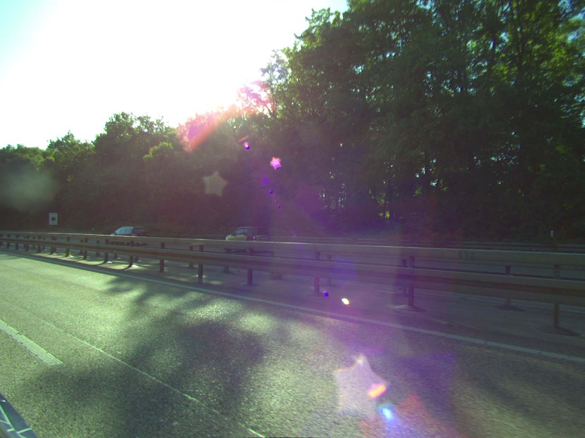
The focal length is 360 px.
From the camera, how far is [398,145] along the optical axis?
1967 centimetres

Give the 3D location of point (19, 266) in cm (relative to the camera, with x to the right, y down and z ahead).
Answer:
(-1017, 171, 1335)

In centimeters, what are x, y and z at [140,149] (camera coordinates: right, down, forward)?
(-2479, -1114, 5901)

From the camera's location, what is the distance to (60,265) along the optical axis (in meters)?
13.2

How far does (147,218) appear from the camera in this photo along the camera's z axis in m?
42.8

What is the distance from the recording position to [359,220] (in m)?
26.1

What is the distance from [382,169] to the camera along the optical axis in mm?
23969

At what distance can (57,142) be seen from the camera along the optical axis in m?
57.5

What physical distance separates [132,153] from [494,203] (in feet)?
172

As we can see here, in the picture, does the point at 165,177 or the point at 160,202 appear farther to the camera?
the point at 160,202

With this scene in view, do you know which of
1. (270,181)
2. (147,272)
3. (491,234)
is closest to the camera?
(147,272)

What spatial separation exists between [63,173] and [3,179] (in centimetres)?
2755

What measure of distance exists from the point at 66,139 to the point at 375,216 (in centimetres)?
5596

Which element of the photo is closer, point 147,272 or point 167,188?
point 147,272

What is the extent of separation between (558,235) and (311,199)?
15.8 meters

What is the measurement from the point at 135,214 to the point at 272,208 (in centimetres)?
2280

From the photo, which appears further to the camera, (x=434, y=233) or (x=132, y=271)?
(x=434, y=233)

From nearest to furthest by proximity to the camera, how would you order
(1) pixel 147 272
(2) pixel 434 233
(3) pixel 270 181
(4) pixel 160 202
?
(1) pixel 147 272
(2) pixel 434 233
(3) pixel 270 181
(4) pixel 160 202

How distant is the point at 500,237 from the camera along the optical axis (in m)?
20.6

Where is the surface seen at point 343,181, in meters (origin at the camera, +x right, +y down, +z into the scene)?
(3.37, -2.41, 24.38)

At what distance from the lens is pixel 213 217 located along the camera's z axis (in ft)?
121

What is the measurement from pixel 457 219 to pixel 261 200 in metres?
17.5

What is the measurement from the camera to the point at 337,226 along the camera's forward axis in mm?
26851
